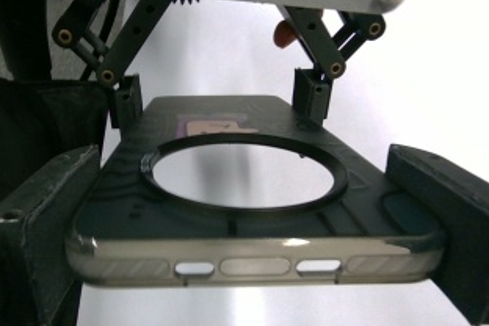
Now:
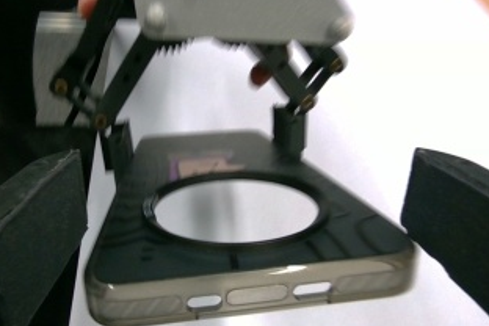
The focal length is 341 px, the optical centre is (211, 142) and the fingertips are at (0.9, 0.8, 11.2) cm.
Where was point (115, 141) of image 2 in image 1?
[122, 96]
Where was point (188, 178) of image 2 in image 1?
[194, 138]
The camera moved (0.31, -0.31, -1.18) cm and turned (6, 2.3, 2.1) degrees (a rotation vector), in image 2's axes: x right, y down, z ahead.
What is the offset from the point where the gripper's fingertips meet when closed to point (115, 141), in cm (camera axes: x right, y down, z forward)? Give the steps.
Match in image 1: (122, 96)
Lens distortion: small
With the camera's turn undone = (122, 96) rotated by (-6, -2.3, -2.1) degrees = (107, 135)
Disparity in x = 107 - 115 = -8 px, too small to triangulate
Depth: about 16.4 cm
Right of the camera = (x - centre x) * depth / focal length = (115 - 211) * 16.4 / 341 = -4.6 cm
Down from the camera = (y - centre y) * depth / focal length = (141 - 142) * 16.4 / 341 = 0.0 cm
From the fingertips = (right, down, depth) - fingertips = (-4.6, 0.0, 16.4) - (0.9, 0.8, 11.2) = (-5.5, -0.8, 5.2) cm
Between the fingers? no
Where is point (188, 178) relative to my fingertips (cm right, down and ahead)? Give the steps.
Match in image 1: (194, 138)
Lens distortion: small
With the camera's turn undone = (194, 138) rotated by (-6, -2.3, -2.1) degrees = (181, 175)
Disparity in x = 181 - 188 = -7 px, too small to triangulate
Depth: about 14.4 cm
Right of the camera = (x - centre x) * depth / focal length = (188 - 211) * 14.4 / 341 = -1.0 cm
Down from the camera = (y - centre y) * depth / focal length = (178 - 142) * 14.4 / 341 = 1.5 cm
From the fingertips = (right, down, depth) - fingertips = (-1.0, 1.5, 14.4) - (0.9, 0.8, 11.2) = (-1.9, 0.7, 3.2) cm
Between the fingers? no
